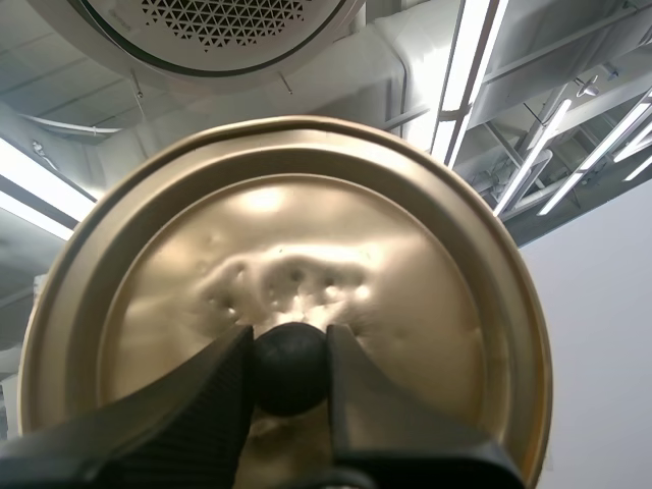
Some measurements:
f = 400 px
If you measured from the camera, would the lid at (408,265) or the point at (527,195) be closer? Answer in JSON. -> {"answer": "lid at (408,265)"}
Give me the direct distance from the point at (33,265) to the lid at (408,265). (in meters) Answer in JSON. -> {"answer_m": 2.65}
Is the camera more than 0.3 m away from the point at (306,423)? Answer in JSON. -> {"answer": false}
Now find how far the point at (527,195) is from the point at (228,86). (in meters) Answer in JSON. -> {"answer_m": 3.44}
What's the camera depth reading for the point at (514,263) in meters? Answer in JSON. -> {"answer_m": 0.14}
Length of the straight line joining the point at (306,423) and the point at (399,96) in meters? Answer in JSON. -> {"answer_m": 1.89}
